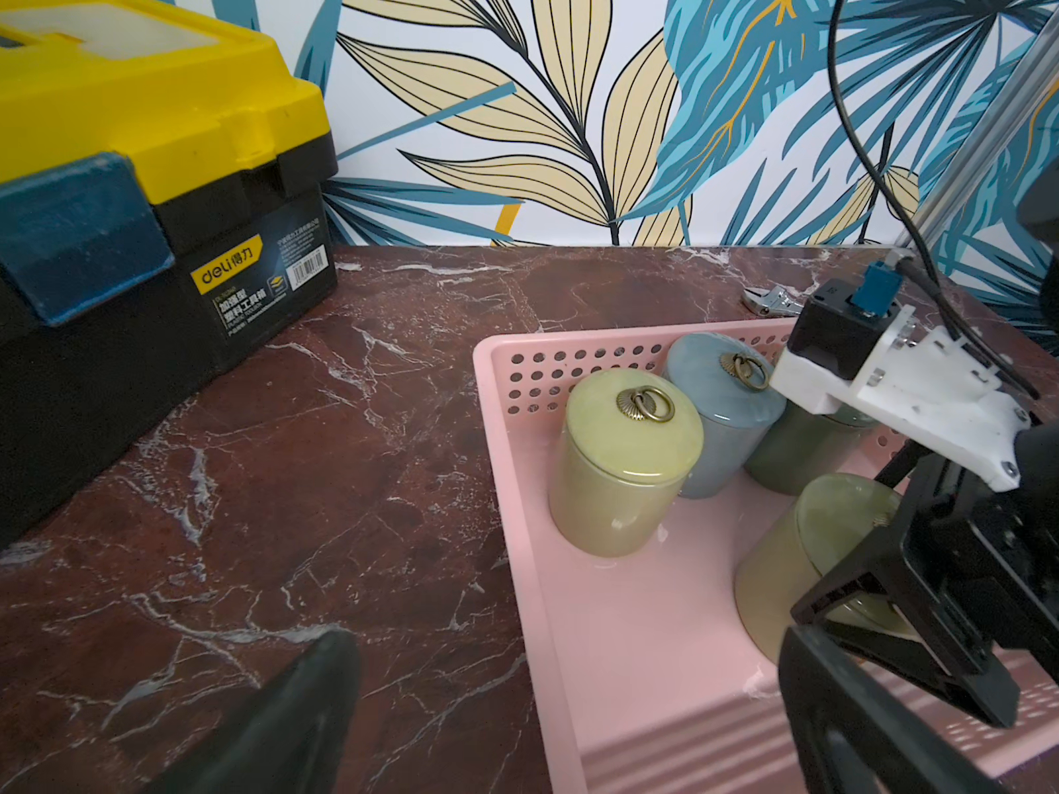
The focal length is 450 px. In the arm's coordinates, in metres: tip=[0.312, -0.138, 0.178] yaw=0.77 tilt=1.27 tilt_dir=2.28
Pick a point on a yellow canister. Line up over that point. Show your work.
Yellow canister: at (632, 437)
Going straight down, the gripper lands at: (501, 773)
Gap right in the image ≈ 0.048 m
Gap up in the image ≈ 0.120 m
Image right, in the arm's axes = (cos(yaw), sin(yaw)) = (cos(0.77), sin(0.77)) = (0.718, 0.696)
Image up, in the arm's axes = (-sin(yaw), cos(yaw)) = (-0.696, 0.718)
Move = gap right × image right + gap up × image up = 0.048 × (0.718, 0.696) + 0.120 × (-0.696, 0.718) = (-0.049, 0.120) m
Goal = tip + move = (0.312, -0.138) + (-0.049, 0.120) = (0.263, -0.018) m
Distance to move = √((-0.049)² + 0.120²) = 0.130 m
Lined up already (within 0.02 m)? 0.130 ≥ 0.02, so no
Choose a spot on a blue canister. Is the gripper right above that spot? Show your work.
Blue canister: at (716, 368)
Going straight down, the gripper lands at: (501, 773)
Gap right in the image ≈ 0.108 m
Gap up in the image ≈ 0.179 m
Image right, in the arm's axes = (cos(yaw), sin(yaw)) = (cos(0.77), sin(0.77)) = (0.718, 0.696)
Image up, in the arm's axes = (-sin(yaw), cos(yaw)) = (-0.696, 0.718)
Move = gap right × image right + gap up × image up = 0.108 × (0.718, 0.696) + 0.179 × (-0.696, 0.718) = (-0.047, 0.204) m
Goal = tip + move = (0.312, -0.138) + (-0.047, 0.204) = (0.265, 0.066) m
Distance to move = √((-0.047)² + 0.204²) = 0.209 m
Lined up (within 0.02 m)? 0.209 ≥ 0.02, so no
